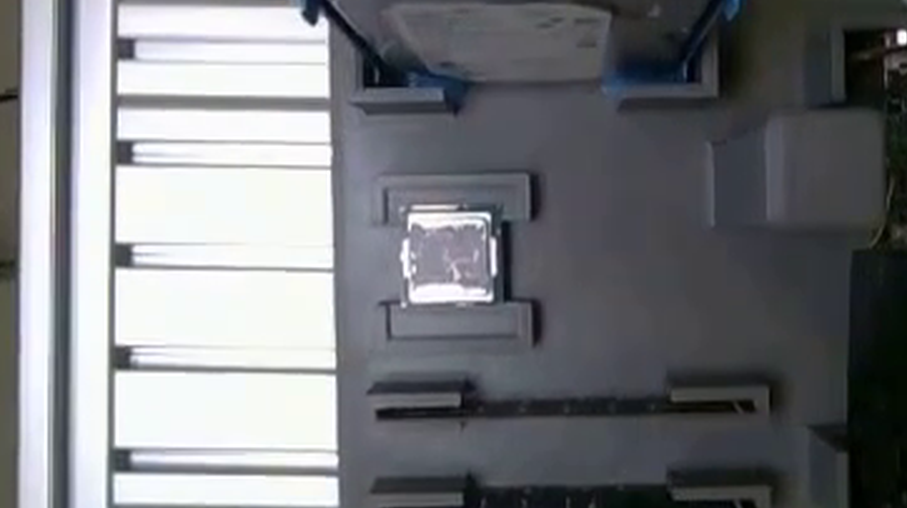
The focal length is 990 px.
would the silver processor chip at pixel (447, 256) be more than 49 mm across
No.

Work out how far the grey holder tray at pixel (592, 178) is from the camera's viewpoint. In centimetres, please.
37.1 cm.

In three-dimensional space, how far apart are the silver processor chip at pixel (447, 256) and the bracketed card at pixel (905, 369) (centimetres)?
16.2 cm.

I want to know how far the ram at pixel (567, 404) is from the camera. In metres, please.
0.371 m.

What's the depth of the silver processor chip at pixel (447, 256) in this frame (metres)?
0.360 m.

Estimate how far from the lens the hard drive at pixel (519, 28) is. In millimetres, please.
276 mm.

